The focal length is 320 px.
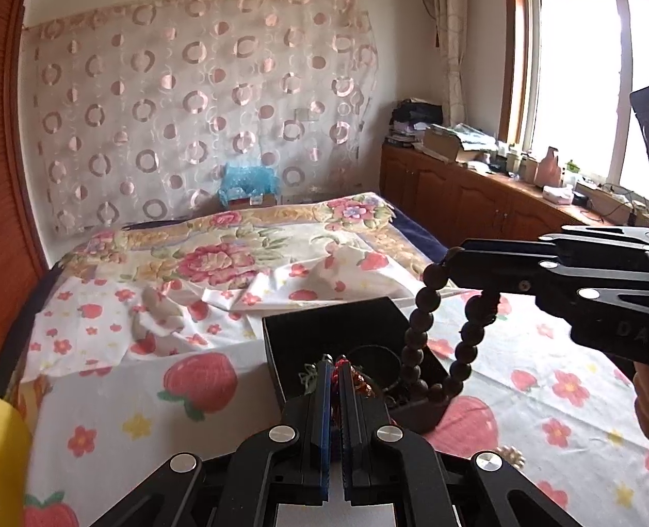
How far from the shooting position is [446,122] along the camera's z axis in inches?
74.72

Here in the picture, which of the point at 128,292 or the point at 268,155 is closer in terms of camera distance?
the point at 128,292

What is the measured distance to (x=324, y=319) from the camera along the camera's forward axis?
0.294 metres

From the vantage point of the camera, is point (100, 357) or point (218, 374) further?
point (100, 357)

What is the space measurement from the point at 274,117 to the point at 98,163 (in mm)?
1150

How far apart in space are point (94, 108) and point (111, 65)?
0.272 meters

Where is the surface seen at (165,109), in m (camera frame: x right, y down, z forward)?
(-0.942, -0.934, 1.559)

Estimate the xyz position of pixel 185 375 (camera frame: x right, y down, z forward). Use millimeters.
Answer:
(-140, 109, 281)

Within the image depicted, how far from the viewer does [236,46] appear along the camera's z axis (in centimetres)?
153.9

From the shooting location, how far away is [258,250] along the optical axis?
1.107 m

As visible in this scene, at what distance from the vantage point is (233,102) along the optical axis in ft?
5.649

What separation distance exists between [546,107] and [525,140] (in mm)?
278

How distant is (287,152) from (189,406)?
76.86 inches

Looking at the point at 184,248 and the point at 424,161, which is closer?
the point at 184,248

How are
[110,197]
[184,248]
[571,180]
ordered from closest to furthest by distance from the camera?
[184,248] → [571,180] → [110,197]

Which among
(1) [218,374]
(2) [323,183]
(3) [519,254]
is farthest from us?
(2) [323,183]

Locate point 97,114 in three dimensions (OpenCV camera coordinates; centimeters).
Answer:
(-134.8, -92.2, 137.8)

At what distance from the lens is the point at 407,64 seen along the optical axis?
1.945 m

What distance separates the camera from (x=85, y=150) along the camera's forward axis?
1440mm

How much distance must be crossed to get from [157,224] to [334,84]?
1.391 metres

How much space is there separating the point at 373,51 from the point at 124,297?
207.1 centimetres

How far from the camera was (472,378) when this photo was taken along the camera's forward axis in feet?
0.939

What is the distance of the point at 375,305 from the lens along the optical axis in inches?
11.99
